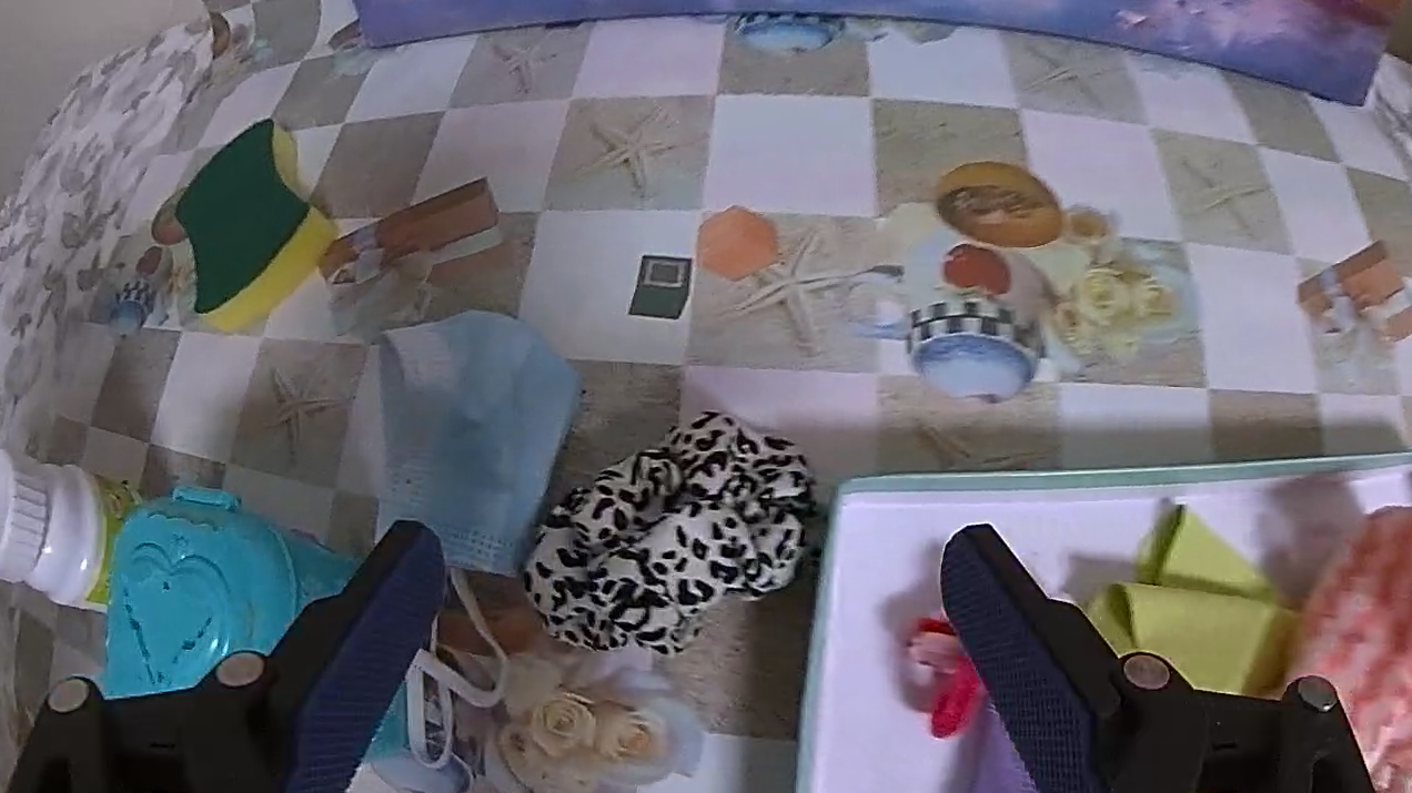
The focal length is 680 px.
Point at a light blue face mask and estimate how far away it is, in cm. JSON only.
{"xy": [473, 394], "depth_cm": 19.0}
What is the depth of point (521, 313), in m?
0.255
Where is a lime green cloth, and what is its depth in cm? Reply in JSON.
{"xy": [1201, 609], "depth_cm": 15.5}
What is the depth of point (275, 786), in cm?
5.0
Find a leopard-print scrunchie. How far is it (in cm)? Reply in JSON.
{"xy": [702, 518], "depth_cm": 18.1}
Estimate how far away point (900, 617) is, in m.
0.191
